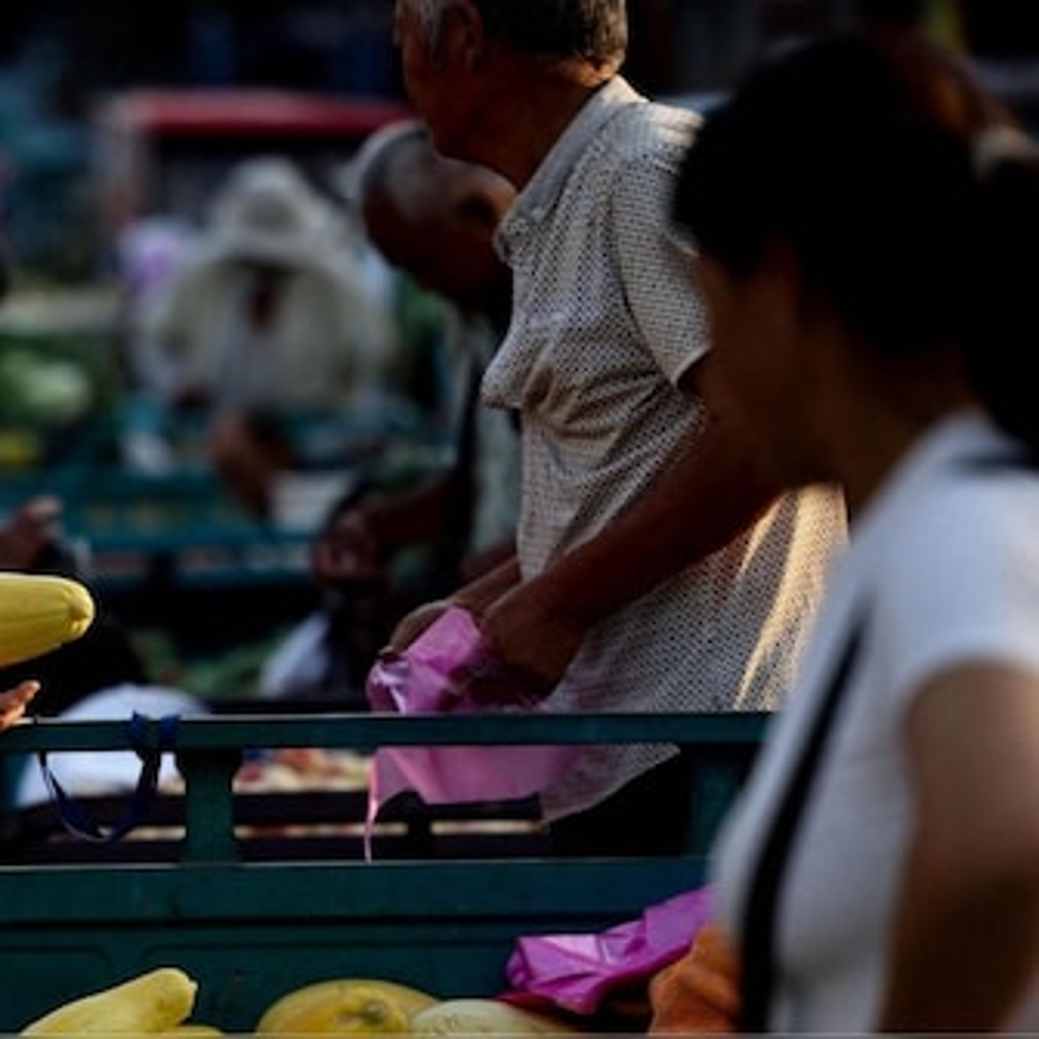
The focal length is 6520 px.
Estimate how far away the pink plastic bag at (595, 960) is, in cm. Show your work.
Edge pixels: (507, 977), (708, 920)
Physical size ≈ 24.3 cm
Apparent size = √((708 − 507)² + (977 − 920)²) = 209 px
Depth = focal length × physical size ÷ apparent size = 6520 × 24.3 ÷ 209 = 758.1 cm
